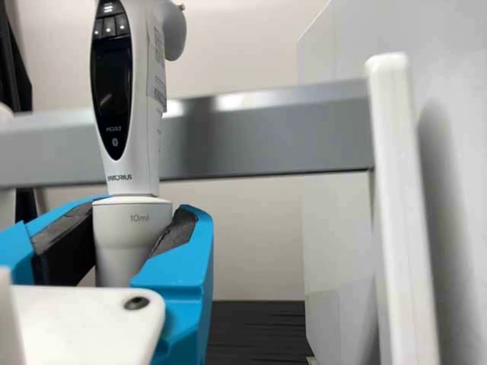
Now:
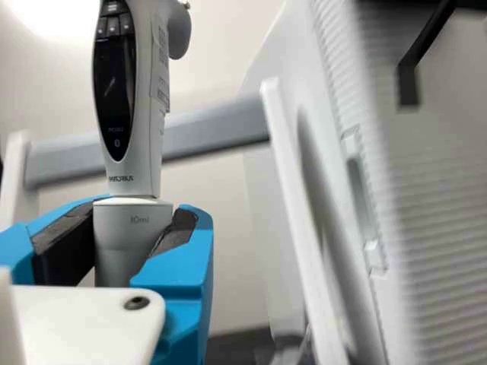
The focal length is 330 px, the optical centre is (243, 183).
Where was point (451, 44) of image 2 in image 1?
out of view
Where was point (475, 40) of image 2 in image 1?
out of view
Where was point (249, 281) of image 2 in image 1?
[285, 249]
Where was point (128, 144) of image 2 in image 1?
moved
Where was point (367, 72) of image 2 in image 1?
out of view
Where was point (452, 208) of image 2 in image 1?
out of view
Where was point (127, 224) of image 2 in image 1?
moved
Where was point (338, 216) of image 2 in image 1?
[474, 331]
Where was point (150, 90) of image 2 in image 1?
moved
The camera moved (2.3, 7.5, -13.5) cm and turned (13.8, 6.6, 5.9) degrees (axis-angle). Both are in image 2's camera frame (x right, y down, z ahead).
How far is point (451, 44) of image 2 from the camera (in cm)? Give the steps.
Match in image 1: out of view, so can't triangulate
Estimated depth: about 25.7 cm
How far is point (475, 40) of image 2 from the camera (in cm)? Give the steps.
Match in image 1: out of view, so can't triangulate
Estimated depth: about 26.4 cm
